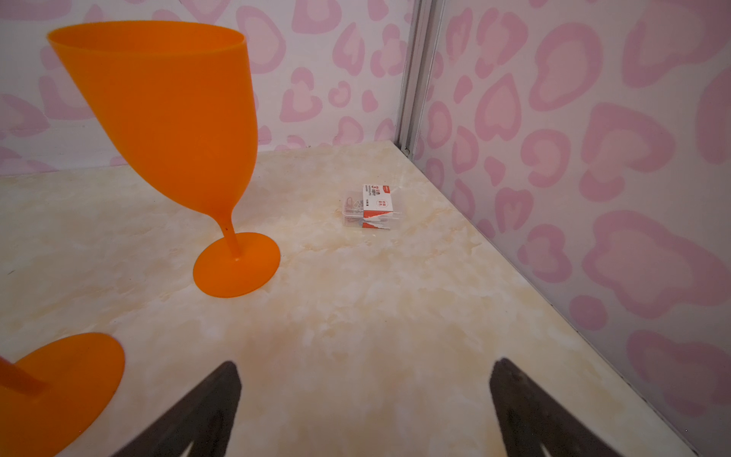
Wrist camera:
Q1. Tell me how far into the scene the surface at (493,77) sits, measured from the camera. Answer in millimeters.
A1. 324

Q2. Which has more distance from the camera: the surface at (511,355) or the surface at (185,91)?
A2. surface at (511,355)

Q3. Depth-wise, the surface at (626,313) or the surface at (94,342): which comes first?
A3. surface at (94,342)

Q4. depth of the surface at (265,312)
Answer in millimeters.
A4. 207

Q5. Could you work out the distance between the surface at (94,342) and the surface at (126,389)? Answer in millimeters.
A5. 47

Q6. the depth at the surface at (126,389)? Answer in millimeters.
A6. 162

